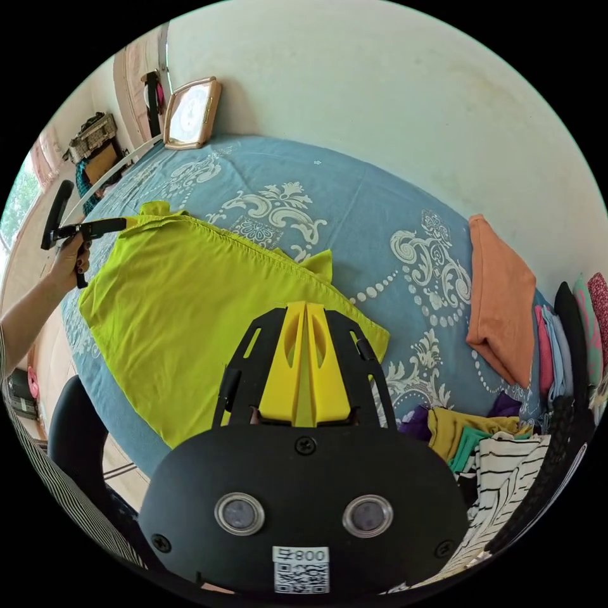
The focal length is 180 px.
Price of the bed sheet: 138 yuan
<question>For the blue patterned bed sheet at (354, 208) and the lime green shirt at (189, 304), whose distance to the camera is larger?</question>
<answer>blue patterned bed sheet</answer>
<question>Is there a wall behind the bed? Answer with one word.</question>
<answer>Yes</answer>
<question>What's the straight distance from the lime green shirt at (189, 304) over to the blue patterned bed sheet at (354, 208)? Give it in centimeters.</question>
<answer>55.3</answer>
<question>I'd like to know which is nearer the camera: pixel (198, 330) or pixel (323, 204).</question>
<answer>pixel (198, 330)</answer>
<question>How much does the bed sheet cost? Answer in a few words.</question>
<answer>138 yuan</answer>
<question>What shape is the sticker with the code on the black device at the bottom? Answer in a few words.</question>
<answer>Roughly rectangular</answer>
<question>Find the distance between pixel (206, 352) and the camera. Give it in centimeters.</question>
<answer>33.5</answer>
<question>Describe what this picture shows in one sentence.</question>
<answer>A fisheye view from a black and yellow gripper shows a lime green garment spread on a bed with a blue patterned sheet, with other folded clothes on the right and a hand holding a black tool on the left.</answer>
